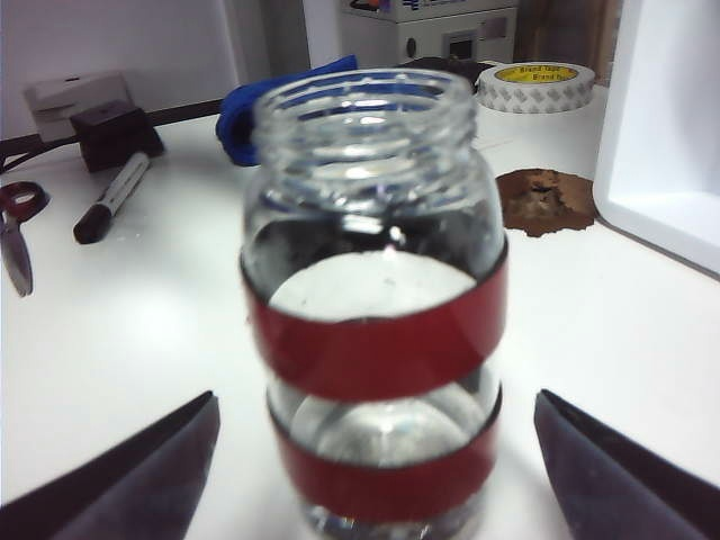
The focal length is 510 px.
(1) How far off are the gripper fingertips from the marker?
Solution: 301 mm
